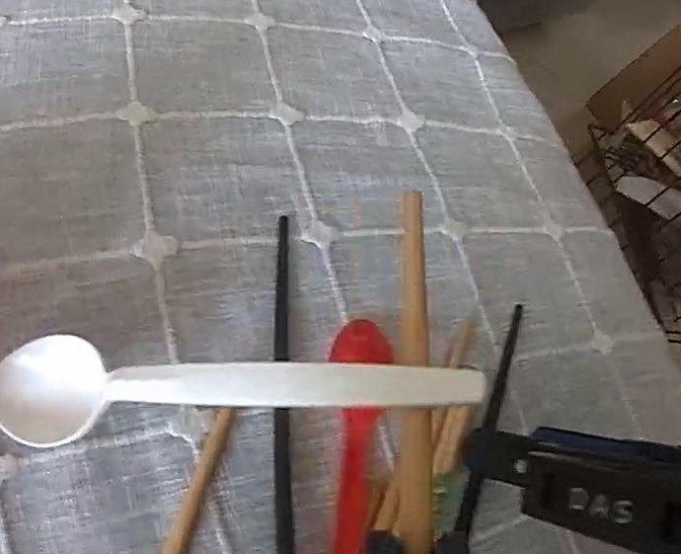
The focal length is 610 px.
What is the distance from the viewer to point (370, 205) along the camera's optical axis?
0.28m

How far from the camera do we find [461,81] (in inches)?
14.14

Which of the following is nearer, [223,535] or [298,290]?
[223,535]

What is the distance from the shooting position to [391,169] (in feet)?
0.97

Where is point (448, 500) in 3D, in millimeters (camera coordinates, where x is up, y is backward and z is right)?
(-86, -221, 41)

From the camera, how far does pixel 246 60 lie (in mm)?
294

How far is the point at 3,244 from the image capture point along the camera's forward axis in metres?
0.20

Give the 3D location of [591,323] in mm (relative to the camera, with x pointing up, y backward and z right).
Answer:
(-22, -302, 132)

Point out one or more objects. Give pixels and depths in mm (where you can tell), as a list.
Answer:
- white spoon [245, 386]: 131 mm
- long wooden chopstick [410, 332]

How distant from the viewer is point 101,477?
17.8cm

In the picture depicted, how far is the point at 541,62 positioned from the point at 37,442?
1.10 metres

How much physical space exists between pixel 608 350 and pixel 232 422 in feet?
0.66

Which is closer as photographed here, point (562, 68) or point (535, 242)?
point (535, 242)

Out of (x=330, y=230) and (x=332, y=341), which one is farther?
(x=330, y=230)

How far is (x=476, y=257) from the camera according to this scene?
29.1cm

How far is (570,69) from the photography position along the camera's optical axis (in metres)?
1.11

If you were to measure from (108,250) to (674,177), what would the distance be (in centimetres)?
50.7

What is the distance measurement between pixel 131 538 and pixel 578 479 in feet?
0.45
